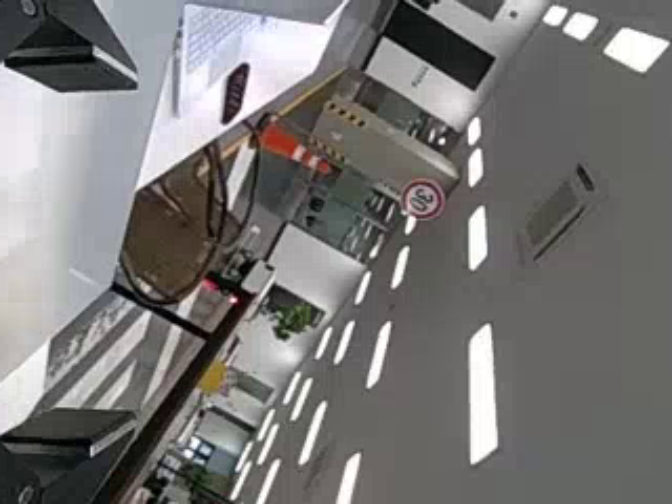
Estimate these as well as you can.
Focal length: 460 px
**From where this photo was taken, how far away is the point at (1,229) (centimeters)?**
The point at (1,229) sits about 37.9 centimetres away.

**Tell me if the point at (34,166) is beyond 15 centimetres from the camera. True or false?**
True

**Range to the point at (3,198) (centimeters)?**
Close to 36.0 centimetres.

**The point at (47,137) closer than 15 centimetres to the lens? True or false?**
False

